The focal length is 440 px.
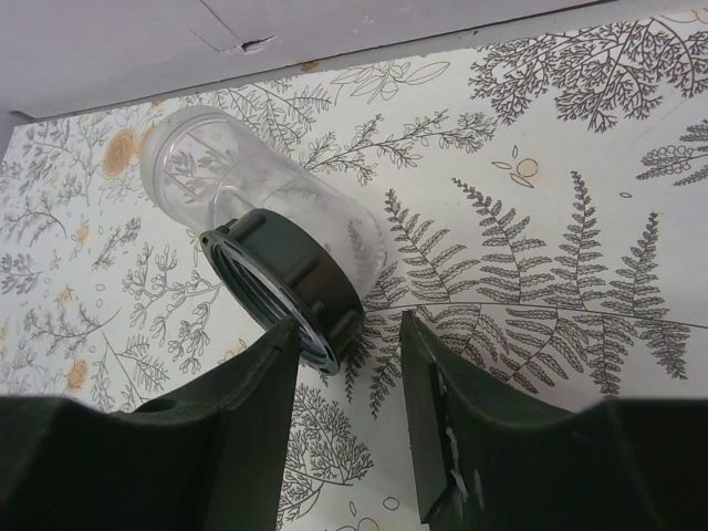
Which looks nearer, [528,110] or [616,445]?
[616,445]

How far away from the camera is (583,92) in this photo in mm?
155

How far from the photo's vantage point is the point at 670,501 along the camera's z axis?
1.16 inches

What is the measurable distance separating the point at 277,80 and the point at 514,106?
14.0 centimetres

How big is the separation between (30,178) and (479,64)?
0.421 metres

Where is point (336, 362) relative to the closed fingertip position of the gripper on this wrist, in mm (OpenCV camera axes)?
(-5, 14, 9)

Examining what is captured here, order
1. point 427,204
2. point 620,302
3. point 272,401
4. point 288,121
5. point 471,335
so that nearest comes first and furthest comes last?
1. point 272,401
2. point 620,302
3. point 471,335
4. point 427,204
5. point 288,121

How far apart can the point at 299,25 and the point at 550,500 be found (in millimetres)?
252

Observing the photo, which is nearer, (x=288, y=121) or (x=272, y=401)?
(x=272, y=401)

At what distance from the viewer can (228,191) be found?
0.183m

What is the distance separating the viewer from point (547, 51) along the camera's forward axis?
0.543 feet

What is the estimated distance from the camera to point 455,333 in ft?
0.517

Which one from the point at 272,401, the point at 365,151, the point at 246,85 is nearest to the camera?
the point at 272,401

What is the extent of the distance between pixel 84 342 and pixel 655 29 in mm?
339

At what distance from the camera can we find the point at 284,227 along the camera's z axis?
0.147m

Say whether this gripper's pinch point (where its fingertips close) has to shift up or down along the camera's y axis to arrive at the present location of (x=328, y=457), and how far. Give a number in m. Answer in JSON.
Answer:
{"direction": "down", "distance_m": 0.055}

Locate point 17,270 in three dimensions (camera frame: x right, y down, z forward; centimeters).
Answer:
(-28.9, 0.0, 36.8)

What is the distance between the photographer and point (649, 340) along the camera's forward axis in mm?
127

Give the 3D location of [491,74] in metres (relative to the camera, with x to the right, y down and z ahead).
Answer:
(0.056, -0.080, 0.176)

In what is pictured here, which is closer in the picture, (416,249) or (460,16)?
(416,249)

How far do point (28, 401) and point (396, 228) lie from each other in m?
0.156

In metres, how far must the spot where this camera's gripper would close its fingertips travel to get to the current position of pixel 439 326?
0.035

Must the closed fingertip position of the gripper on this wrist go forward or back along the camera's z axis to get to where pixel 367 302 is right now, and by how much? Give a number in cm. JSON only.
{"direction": "forward", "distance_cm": 3.1}

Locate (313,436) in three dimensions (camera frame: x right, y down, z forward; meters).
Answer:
(-0.017, 0.068, 0.177)

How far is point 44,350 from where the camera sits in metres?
0.310

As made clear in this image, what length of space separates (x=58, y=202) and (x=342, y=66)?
274 mm

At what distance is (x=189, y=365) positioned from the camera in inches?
8.92
